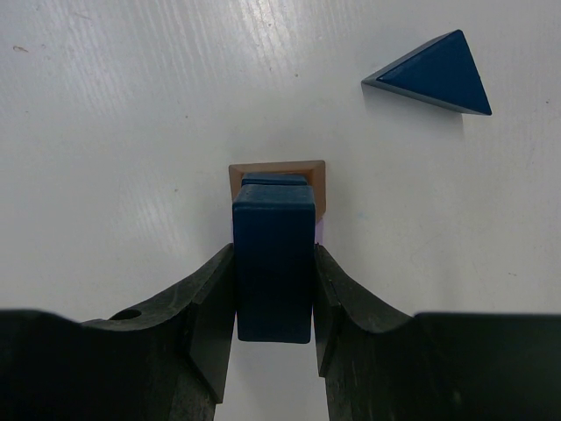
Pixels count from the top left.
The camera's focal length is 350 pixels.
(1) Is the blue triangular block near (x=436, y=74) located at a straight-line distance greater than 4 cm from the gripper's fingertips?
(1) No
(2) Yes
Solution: 2
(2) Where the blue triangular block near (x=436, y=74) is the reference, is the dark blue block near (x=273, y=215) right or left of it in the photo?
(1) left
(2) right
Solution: 1
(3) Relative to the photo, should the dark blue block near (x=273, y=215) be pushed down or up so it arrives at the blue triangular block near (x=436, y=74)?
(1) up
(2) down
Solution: 1
